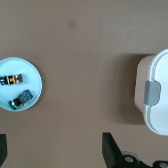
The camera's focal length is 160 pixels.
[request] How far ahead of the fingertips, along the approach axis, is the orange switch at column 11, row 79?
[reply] 368 mm.
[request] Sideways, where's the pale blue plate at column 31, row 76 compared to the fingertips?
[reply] Left 107 mm.
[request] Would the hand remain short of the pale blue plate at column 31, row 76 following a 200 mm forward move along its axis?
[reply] Yep.
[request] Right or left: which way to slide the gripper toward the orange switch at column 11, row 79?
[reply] Left.
